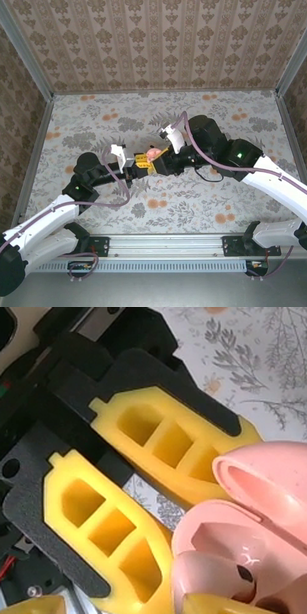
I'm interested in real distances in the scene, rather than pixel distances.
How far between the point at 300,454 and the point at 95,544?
0.06 metres

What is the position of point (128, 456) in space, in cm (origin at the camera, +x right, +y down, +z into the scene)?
(-0.7, -0.1, 12.7)

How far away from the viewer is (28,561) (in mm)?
479

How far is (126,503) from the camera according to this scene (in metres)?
0.12

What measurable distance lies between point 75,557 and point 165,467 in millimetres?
32

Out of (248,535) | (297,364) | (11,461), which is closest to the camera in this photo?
(248,535)

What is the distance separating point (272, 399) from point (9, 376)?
34.3cm

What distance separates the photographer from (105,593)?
12.0 centimetres

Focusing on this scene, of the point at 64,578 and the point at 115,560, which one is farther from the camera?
the point at 64,578

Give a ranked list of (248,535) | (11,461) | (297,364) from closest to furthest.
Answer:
(248,535) → (11,461) → (297,364)

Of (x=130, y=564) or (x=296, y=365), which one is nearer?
(x=130, y=564)

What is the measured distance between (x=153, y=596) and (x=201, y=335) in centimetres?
43.0

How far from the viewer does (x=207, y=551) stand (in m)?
0.11

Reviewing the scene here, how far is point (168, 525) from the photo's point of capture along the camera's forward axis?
1.465ft

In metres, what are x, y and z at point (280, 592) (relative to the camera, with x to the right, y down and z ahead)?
(0.027, 0.028, 0.106)

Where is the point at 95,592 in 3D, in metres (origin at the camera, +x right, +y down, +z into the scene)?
(-0.015, 0.033, 0.121)

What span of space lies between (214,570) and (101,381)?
2.30 inches

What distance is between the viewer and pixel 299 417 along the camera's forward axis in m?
0.43

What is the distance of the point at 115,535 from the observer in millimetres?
126

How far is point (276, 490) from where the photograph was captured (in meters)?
0.10

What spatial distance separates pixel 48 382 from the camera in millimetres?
135

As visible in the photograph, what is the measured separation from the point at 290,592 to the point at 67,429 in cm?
7.6
